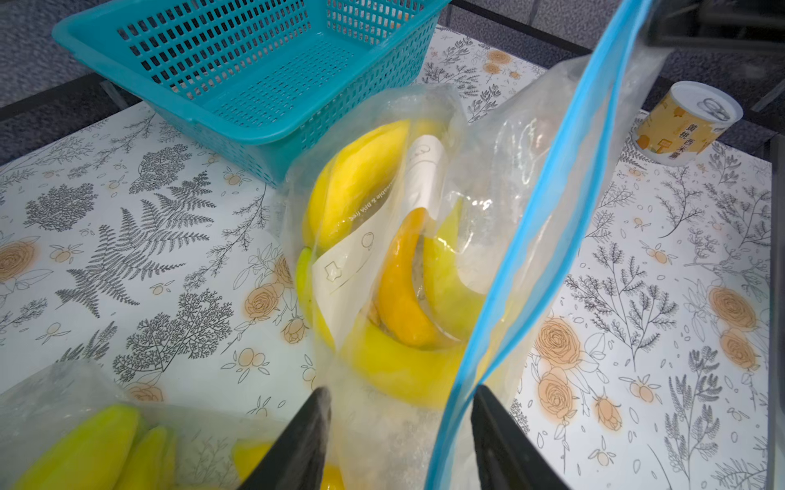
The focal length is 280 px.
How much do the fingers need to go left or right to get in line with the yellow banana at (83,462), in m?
left by 0.142 metres
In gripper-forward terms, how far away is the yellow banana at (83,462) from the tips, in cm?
0.7 centimetres
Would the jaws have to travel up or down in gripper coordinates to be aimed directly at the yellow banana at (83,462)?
down
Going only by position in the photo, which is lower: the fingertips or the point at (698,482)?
the point at (698,482)
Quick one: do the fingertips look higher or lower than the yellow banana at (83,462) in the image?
higher
